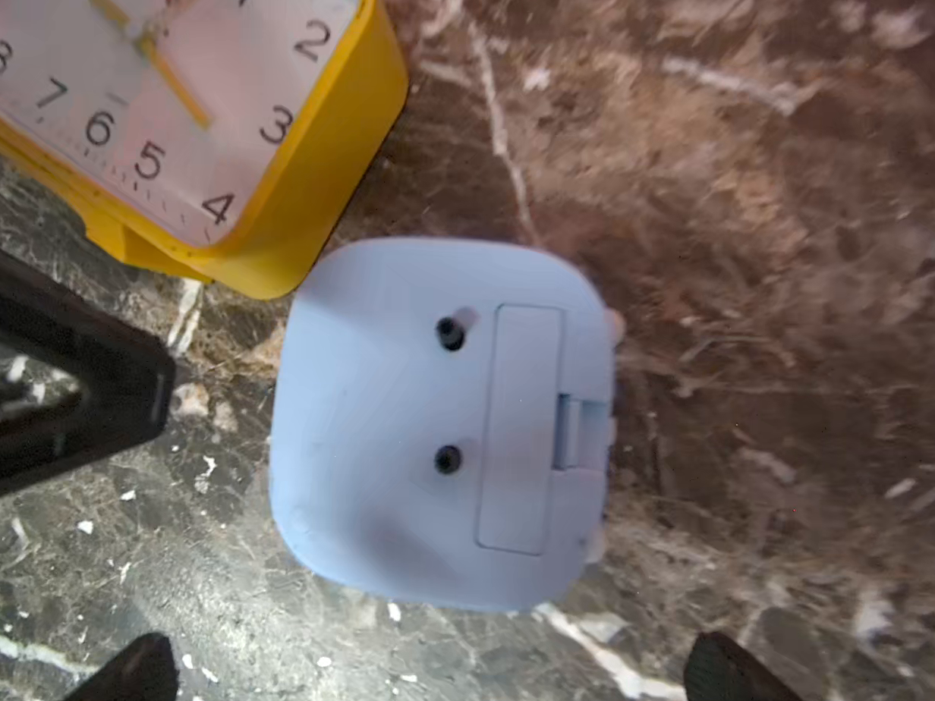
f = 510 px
To fit around the blue alarm, the fingers should spread 3.4 in.
The distance from the camera to the blue alarm is 5.0 in.
